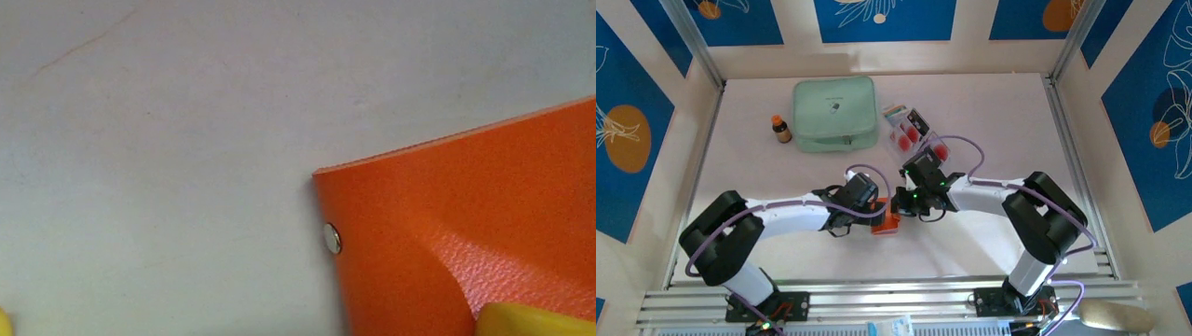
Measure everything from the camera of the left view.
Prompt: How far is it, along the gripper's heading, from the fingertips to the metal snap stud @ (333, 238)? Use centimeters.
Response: 1.0

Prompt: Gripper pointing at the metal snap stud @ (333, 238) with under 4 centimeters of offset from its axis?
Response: Yes

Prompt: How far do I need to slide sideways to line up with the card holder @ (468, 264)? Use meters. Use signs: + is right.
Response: +0.045

